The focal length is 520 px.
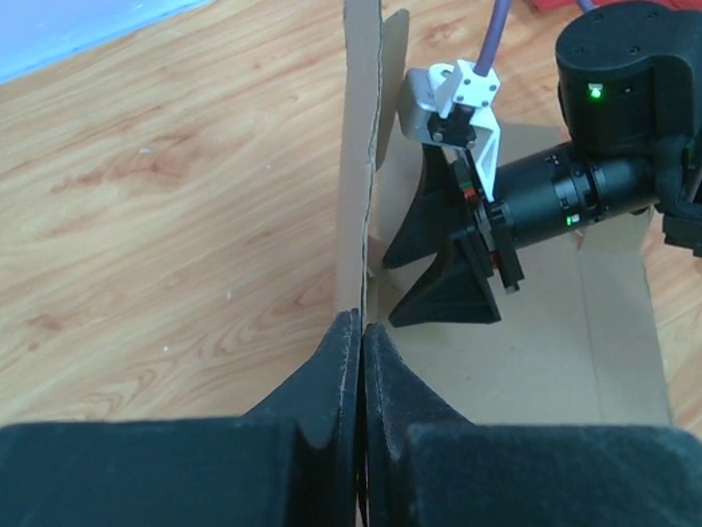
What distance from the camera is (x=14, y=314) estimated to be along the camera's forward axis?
0.423 metres

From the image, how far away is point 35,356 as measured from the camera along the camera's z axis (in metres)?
0.413

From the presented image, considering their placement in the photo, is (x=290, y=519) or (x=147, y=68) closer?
(x=290, y=519)

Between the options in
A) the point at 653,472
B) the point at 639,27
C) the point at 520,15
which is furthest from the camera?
the point at 520,15

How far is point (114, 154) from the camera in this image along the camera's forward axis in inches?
18.77

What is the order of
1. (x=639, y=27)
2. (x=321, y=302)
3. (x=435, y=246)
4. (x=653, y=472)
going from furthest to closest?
(x=321, y=302)
(x=435, y=246)
(x=639, y=27)
(x=653, y=472)

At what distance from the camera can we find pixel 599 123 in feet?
0.896

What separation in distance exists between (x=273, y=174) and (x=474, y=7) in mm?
296

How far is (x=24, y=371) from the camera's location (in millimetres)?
409

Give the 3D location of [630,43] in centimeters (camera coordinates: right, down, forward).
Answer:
(13.7, -10.8, 24.9)

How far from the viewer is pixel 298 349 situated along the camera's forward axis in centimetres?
42.6

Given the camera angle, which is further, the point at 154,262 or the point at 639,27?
the point at 154,262

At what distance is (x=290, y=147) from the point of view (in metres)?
0.489

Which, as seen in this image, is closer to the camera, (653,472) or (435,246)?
(653,472)

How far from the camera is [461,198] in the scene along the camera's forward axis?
0.306 m

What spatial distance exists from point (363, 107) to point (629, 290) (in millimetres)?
386

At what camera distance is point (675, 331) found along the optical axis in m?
0.446

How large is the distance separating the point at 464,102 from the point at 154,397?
316 mm

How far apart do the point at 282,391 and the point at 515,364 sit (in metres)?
0.373

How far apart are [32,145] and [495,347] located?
44.7 cm

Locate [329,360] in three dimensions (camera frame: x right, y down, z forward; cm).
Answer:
(-0.4, 2.0, 10.7)

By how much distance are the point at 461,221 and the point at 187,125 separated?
30.8cm

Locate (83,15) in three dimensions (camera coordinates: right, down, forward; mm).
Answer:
(-258, -239, 504)
